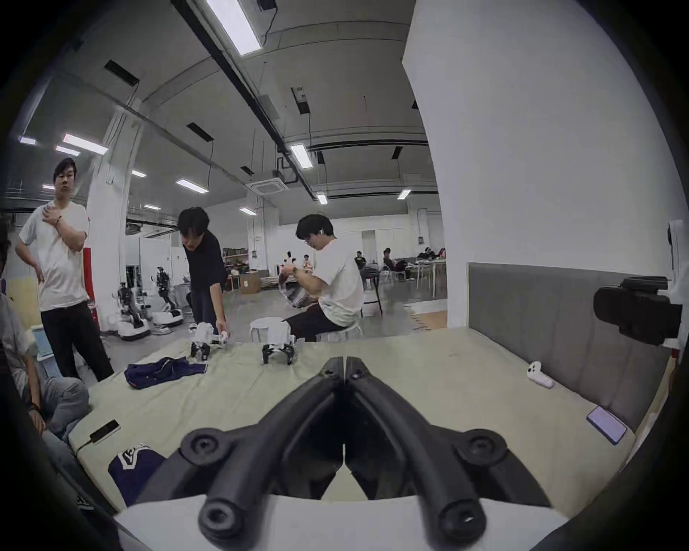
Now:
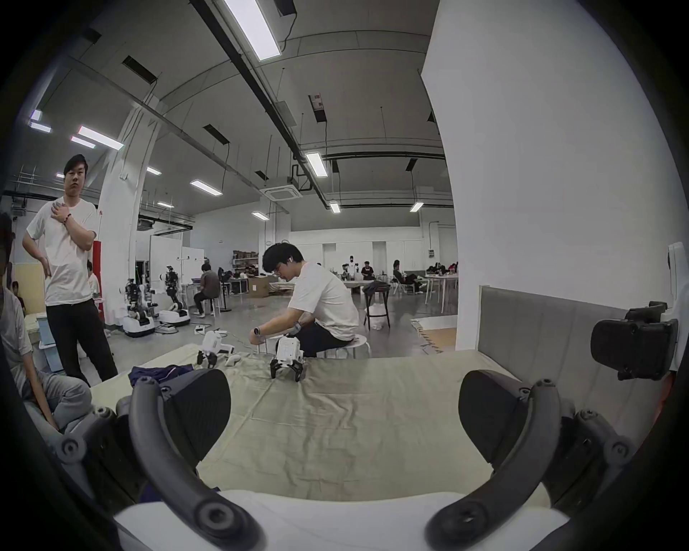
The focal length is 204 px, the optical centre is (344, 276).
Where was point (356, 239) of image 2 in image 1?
[345, 230]
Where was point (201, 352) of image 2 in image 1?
[194, 343]
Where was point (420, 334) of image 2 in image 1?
[412, 318]
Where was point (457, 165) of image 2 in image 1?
[439, 147]
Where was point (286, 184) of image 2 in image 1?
[272, 177]
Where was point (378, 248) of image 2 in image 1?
[368, 237]
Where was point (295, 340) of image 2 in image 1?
[286, 325]
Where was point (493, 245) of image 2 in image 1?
[478, 222]
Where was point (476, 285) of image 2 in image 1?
[464, 263]
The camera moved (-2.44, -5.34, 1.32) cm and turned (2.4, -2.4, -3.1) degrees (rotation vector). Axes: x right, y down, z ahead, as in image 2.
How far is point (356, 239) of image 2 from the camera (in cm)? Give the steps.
Same point in image 1: (345, 230)
Lens distortion: small
Without the rotation = (345, 230) rotated by (-2.4, 2.4, 3.1) degrees = (356, 239)
Shift in x = 356 - 356 = 0 px, too small to triangulate
Estimated depth ≈ 845.2 cm
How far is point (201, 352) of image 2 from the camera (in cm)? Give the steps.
Same point in image 1: (194, 343)
Lens distortion: too large to triangulate
Estimated depth ≈ 91.3 cm
